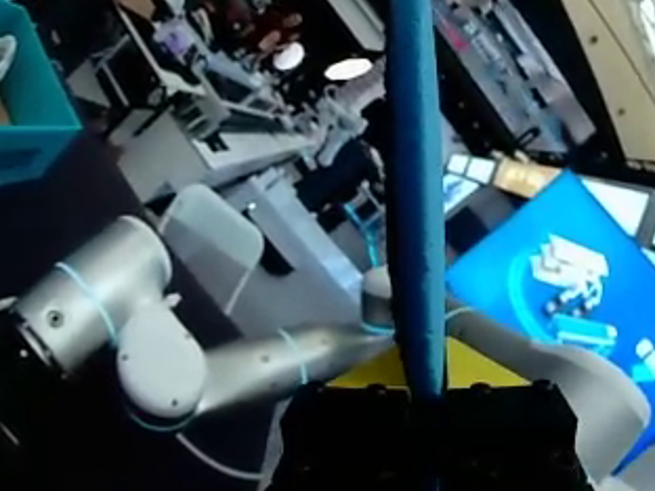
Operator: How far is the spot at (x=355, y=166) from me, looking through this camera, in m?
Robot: 3.659 metres from the camera.
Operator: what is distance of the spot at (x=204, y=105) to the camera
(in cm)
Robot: It's about 246.7 centimetres away.
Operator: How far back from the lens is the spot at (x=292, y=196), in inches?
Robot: 103.2 inches from the camera.
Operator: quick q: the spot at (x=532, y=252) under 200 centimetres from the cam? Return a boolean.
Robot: true
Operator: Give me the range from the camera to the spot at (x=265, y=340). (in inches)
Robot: Estimated at 23.0 inches.
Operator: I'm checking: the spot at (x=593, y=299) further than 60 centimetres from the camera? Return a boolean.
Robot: true
